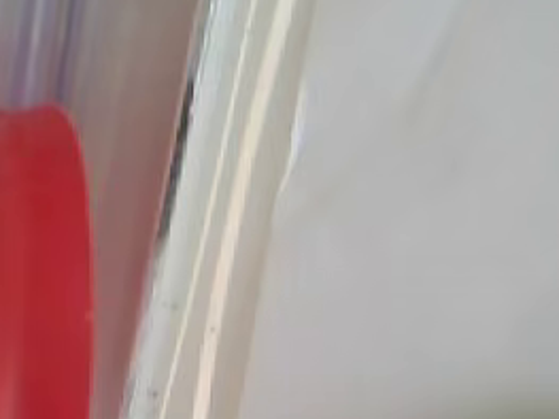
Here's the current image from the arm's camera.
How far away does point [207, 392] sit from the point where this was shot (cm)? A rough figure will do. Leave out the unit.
22

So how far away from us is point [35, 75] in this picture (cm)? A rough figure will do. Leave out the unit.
20

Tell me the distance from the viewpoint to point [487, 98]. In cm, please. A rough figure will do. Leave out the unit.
22

